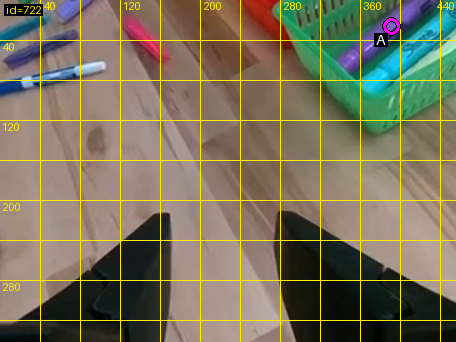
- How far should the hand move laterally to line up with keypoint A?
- 14.0 cm right.
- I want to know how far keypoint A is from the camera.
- Approximately 31.8 cm.
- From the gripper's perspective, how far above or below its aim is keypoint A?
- 3.1 cm up.
